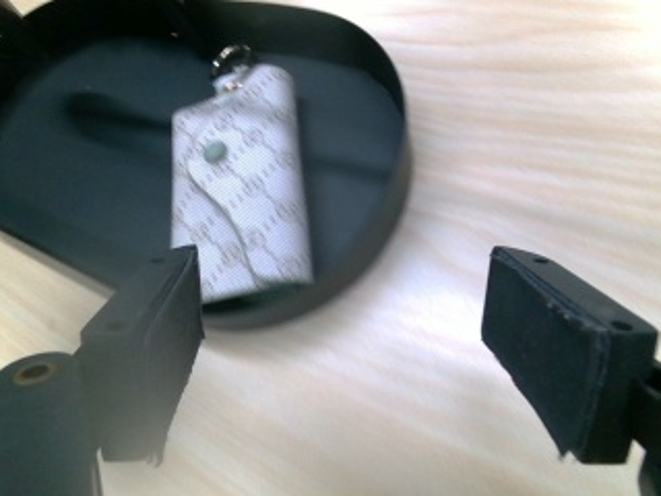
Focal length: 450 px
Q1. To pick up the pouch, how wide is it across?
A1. 61 mm

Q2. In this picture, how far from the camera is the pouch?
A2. 187 mm

